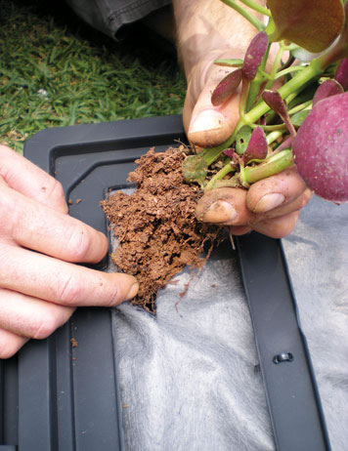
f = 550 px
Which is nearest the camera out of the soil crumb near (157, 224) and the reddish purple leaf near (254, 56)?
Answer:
reddish purple leaf
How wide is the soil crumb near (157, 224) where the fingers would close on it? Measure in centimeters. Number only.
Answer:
6.4
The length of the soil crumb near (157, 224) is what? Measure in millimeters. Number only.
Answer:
93
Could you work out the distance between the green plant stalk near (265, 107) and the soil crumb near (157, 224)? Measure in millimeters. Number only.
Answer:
90
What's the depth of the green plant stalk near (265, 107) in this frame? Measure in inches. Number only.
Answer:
11.2
